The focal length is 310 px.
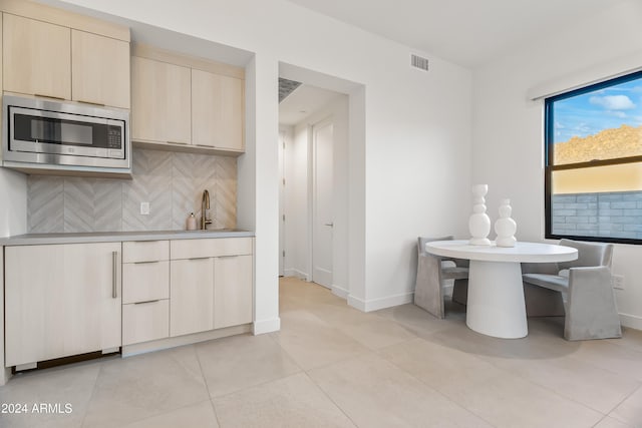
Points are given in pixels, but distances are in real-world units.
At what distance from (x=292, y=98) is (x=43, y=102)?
8.76 feet

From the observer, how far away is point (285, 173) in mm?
5328

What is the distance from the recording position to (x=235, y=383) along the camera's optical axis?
6.42 ft

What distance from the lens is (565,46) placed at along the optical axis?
131 inches

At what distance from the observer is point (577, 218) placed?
10.9 feet

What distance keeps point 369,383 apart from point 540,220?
287 centimetres

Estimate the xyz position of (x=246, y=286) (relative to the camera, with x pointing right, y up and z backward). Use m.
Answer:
(-0.65, -0.63, -2.73)

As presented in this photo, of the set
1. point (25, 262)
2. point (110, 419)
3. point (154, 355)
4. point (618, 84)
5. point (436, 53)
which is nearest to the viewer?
point (110, 419)

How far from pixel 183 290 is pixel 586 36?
453 centimetres

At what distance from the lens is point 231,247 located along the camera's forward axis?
8.73ft

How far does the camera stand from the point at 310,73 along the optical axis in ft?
10.2

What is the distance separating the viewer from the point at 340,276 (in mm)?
4039

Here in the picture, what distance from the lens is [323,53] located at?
309cm

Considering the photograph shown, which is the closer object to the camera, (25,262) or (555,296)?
(25,262)

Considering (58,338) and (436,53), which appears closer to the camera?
(58,338)

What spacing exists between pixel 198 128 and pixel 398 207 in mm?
2283

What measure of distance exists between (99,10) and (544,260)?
3.64m

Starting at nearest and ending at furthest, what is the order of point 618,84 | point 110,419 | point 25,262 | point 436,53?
1. point 110,419
2. point 25,262
3. point 618,84
4. point 436,53

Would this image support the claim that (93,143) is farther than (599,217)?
No

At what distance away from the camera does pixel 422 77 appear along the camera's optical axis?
3.82 meters

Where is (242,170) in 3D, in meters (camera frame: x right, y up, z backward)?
(-0.78, 0.43, -3.09)

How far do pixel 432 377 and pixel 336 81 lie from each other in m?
2.81

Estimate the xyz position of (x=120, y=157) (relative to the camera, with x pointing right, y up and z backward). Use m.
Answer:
(-1.50, 0.42, -2.36)
